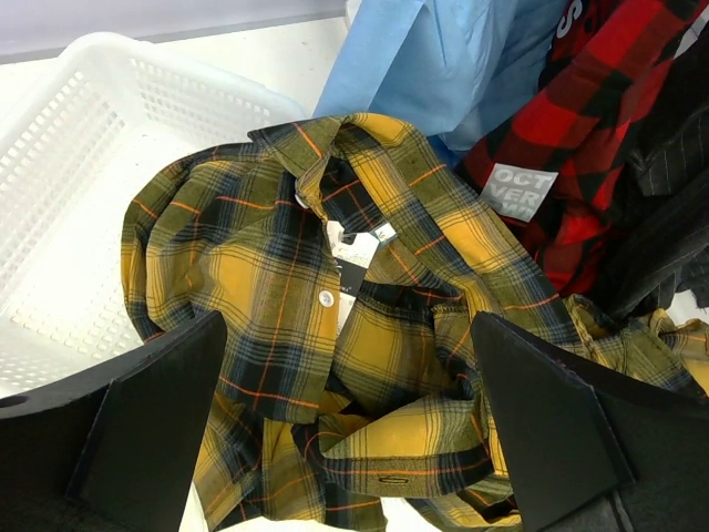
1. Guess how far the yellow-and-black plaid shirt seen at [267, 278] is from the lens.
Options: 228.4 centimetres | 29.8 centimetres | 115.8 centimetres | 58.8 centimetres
29.8 centimetres
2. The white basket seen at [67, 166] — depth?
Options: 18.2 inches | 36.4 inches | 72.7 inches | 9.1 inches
18.2 inches
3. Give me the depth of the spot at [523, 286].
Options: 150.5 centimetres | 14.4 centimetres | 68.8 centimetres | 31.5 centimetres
31.5 centimetres
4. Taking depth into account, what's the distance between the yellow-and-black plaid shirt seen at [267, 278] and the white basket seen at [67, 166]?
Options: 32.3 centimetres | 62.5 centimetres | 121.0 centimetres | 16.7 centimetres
32.3 centimetres
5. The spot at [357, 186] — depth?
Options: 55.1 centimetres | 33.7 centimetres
33.7 centimetres
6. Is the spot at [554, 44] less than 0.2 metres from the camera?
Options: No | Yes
No
